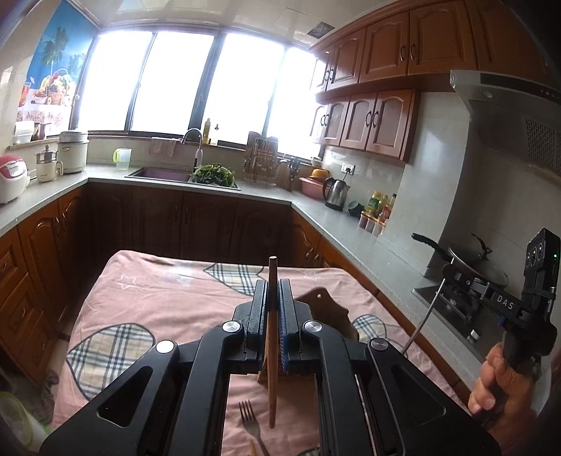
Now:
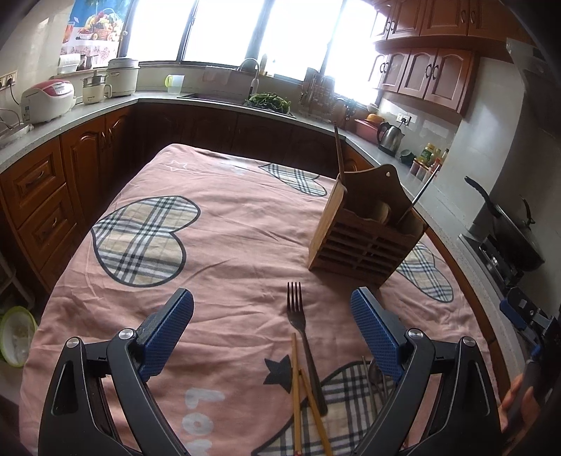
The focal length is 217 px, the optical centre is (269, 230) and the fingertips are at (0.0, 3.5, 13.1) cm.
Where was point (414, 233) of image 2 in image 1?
[352, 335]
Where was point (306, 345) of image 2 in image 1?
[263, 446]
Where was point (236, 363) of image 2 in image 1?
out of view
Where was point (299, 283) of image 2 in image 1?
[248, 401]
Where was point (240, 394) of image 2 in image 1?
out of view
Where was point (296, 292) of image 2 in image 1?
[247, 408]
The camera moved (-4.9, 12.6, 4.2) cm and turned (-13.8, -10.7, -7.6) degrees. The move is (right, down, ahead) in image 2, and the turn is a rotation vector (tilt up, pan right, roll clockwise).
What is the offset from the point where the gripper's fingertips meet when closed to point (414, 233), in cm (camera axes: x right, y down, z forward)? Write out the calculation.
Same point in image 1: (352, 335)
Lens distortion: too large to triangulate
Depth by eye ≈ 27.9 cm
Right of the camera ≈ 22.2 cm
Down from the camera ≈ 0.5 cm
From the fingertips = (right, down, depth) - fingertips = (22.2, 0.5, 27.9) - (0.0, 3.5, 13.1) = (22.2, -3.0, 14.8) cm
Would closing now pinch that exact spot? no
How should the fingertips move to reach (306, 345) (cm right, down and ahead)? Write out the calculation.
Same point in image 1: (263, 446)
Lens distortion: too large to triangulate
Depth by eye ≈ 22.8 cm
Right of the camera ≈ 4.4 cm
Down from the camera ≈ 13.7 cm
From the fingertips = (right, down, depth) - fingertips = (4.4, 13.7, 22.8) - (0.0, 3.5, 13.1) = (4.4, 10.2, 9.7) cm
Would closing now pinch that exact spot? no
